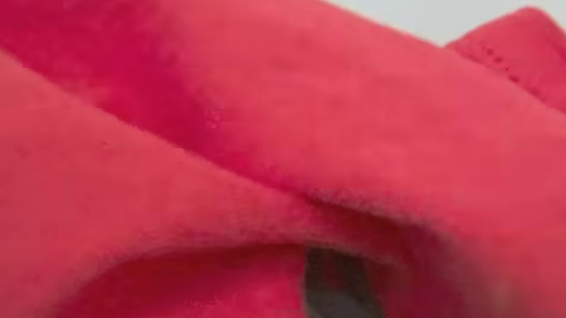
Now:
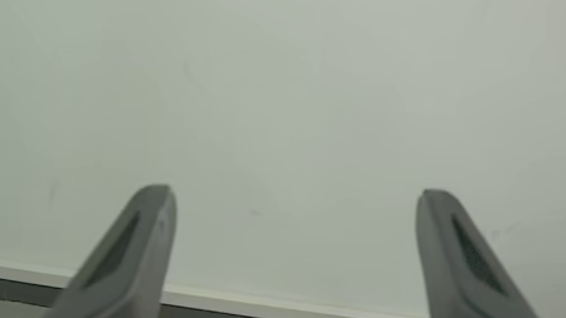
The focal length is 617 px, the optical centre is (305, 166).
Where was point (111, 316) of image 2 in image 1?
on the gripper
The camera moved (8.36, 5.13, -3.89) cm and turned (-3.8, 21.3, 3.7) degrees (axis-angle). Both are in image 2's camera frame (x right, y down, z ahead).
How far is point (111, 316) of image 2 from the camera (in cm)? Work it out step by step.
Match in image 1: it moves with the camera, so can't triangulate
Depth by eye ≈ 8.1 cm
